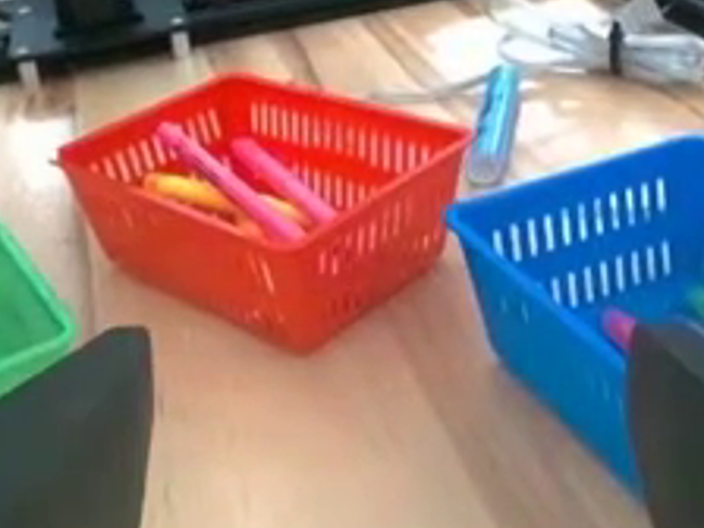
In this picture, how far from the camera is point (x=561, y=328)? Reply in plain English. Answer: Point (x=561, y=328) has a depth from the camera of 31.0 cm.
Point (x=149, y=4) or point (x=507, y=89): which one is nearer the camera? Reply in plain English. Answer: Between point (x=149, y=4) and point (x=507, y=89), the lens is nearest to point (x=507, y=89).
Tell me whether point (x=284, y=366) is closer to the camera than point (x=507, y=268). Answer: No.
Depth to point (x=353, y=105), please. Reply in plain English. Answer: Seen from the camera, point (x=353, y=105) lies at a depth of 45.1 cm.
Quick check: how far is point (x=149, y=4) from point (x=353, y=105)? Reply in plain English. Answer: The vector from point (x=149, y=4) to point (x=353, y=105) has a length of 32.9 cm.
Would you say point (x=564, y=187) sits under 20 cm away from the camera? Answer: No.
how far away is point (x=507, y=89) from point (x=507, y=268)
Reply in plain English. Answer: The direct distance between point (x=507, y=268) and point (x=507, y=89) works out to 25.4 cm.
